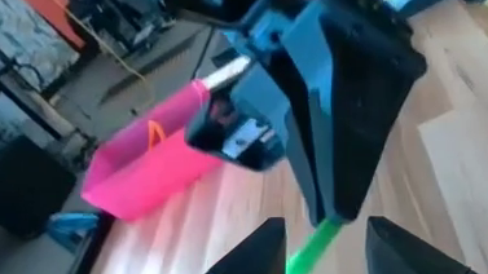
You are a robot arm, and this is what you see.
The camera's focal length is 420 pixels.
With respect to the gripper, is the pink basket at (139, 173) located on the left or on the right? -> left
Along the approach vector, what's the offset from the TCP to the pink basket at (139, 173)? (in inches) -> 14.1
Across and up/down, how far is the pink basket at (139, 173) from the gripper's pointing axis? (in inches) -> 7.5 left, 4.7 down
